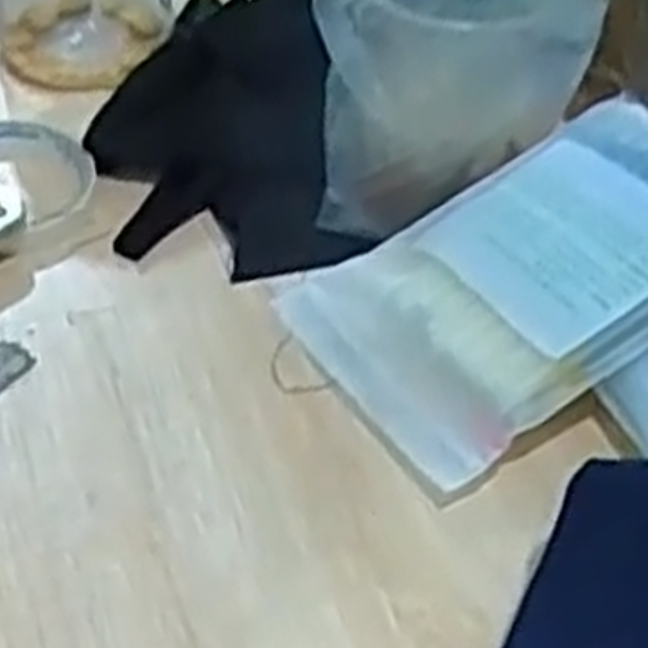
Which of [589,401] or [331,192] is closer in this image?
[589,401]

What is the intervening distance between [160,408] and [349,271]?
0.332 feet

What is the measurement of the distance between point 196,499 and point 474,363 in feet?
0.368

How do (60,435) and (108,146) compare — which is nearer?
(60,435)

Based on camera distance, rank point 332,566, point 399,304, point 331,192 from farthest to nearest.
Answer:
point 331,192
point 399,304
point 332,566

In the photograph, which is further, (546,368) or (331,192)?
(331,192)

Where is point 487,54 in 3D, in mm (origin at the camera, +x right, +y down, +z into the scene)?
(67, -110, 583)

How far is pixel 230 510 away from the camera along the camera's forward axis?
498mm

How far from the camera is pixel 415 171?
24.33 inches

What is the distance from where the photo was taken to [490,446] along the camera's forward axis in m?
0.504

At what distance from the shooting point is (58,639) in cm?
45.2

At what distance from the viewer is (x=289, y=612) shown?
0.469 metres

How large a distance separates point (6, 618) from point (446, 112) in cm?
28.1

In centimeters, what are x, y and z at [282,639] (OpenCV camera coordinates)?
(-1.3, 10.1, 46.1)

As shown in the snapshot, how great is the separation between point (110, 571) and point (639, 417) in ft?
0.636

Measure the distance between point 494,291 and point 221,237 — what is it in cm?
16.3

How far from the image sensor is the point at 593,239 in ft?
1.780

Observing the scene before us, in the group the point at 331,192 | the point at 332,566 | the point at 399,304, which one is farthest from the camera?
the point at 331,192

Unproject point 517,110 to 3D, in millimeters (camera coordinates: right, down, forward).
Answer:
(80, -89, 596)

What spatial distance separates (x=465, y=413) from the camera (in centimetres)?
51.1

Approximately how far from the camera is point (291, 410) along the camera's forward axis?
0.531 m

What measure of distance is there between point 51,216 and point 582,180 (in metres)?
0.241

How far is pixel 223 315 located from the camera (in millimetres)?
572
